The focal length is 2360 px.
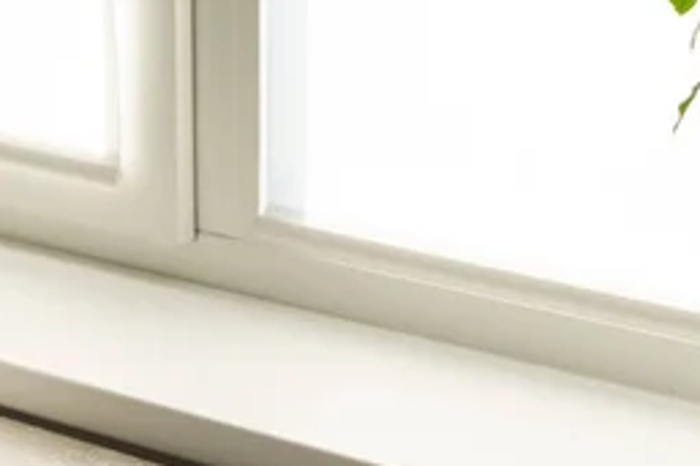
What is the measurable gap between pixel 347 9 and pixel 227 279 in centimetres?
27

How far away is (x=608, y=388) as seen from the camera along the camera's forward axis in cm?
174

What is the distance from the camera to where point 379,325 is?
1866 millimetres

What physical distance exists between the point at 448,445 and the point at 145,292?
415 millimetres

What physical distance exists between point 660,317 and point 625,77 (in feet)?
0.58

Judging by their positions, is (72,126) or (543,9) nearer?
(543,9)

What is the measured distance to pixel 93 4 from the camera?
6.41ft

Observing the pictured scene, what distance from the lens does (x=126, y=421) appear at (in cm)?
171

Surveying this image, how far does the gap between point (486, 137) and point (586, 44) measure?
0.12m

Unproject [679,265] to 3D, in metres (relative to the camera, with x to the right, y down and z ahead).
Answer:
(0.23, 0.02, 1.70)

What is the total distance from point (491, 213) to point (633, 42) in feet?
0.62

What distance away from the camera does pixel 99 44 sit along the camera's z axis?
6.45 ft

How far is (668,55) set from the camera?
1649 mm

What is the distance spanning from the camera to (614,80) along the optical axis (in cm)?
168

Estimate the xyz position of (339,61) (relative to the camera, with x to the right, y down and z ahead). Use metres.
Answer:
(-0.01, -0.13, 1.83)

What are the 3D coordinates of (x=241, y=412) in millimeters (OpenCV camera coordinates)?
(-77, 127, 1670)

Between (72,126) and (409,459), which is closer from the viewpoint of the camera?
(409,459)

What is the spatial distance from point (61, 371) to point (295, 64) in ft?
1.02

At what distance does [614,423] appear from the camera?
168 cm

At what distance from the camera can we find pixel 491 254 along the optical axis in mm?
1796
